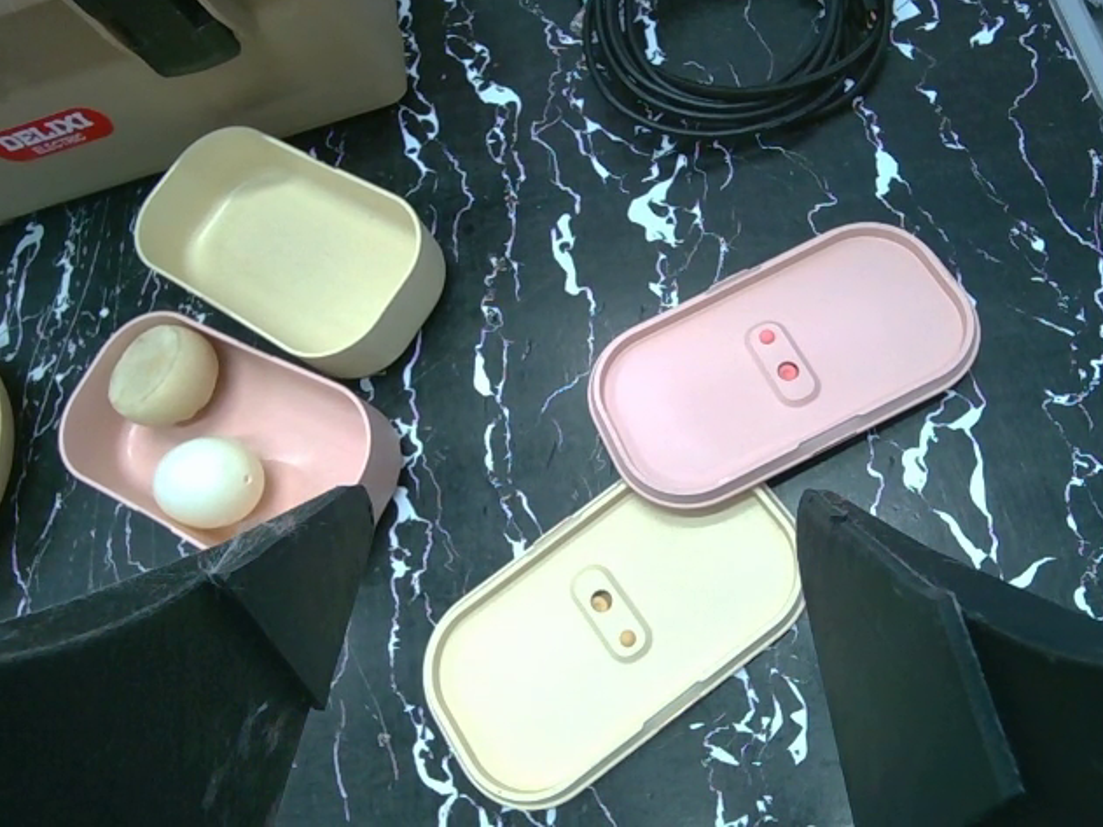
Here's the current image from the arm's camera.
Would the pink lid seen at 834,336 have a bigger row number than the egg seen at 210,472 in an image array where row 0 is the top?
no
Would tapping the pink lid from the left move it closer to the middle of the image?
no
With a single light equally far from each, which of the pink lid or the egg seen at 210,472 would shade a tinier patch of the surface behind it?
the egg
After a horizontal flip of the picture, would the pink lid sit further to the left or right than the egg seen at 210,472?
left
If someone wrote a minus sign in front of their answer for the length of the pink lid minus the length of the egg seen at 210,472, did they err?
yes
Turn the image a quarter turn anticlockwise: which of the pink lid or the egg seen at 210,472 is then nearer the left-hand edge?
the pink lid
